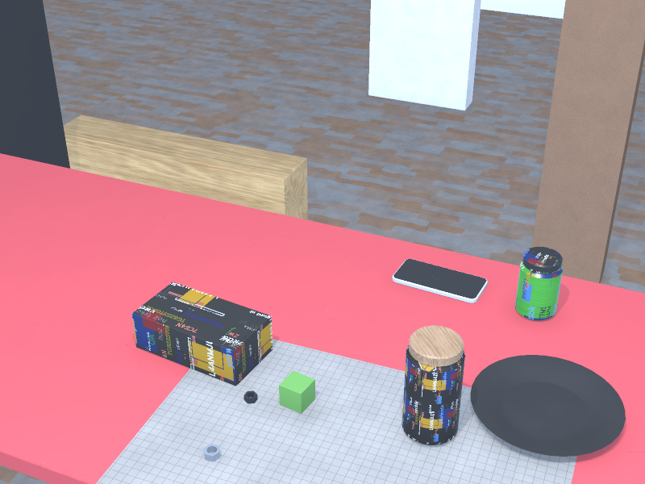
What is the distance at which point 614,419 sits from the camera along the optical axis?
1157 mm

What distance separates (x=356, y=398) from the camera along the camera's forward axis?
3.989 feet

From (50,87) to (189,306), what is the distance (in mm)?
1309

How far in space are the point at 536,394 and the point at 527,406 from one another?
0.031m

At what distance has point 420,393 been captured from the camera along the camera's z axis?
3.587ft

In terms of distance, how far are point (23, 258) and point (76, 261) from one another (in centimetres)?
9.4

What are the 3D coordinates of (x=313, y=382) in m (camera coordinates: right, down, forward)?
(-0.012, 0.187, 1.194)

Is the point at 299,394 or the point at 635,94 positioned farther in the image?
the point at 635,94

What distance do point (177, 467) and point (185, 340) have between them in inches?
7.85

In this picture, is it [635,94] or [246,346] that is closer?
[246,346]

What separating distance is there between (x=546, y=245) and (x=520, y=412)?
67.09 inches

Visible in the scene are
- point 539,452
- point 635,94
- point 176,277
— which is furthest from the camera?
point 635,94

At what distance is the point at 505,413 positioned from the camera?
118.3cm

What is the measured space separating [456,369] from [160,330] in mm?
434

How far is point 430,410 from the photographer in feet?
3.613

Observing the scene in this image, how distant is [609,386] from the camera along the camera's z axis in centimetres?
120.9

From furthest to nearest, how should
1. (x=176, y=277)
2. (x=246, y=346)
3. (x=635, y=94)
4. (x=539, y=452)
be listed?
(x=635, y=94), (x=176, y=277), (x=246, y=346), (x=539, y=452)

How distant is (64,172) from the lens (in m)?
1.805

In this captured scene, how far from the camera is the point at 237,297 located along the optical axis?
56.05 inches

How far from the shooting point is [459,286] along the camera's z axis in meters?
1.433

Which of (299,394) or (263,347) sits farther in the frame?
(263,347)

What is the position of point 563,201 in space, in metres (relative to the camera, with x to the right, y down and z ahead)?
(0.732, -0.123, 2.719)

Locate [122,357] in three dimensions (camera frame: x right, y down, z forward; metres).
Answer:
(-0.289, 0.167, 1.293)
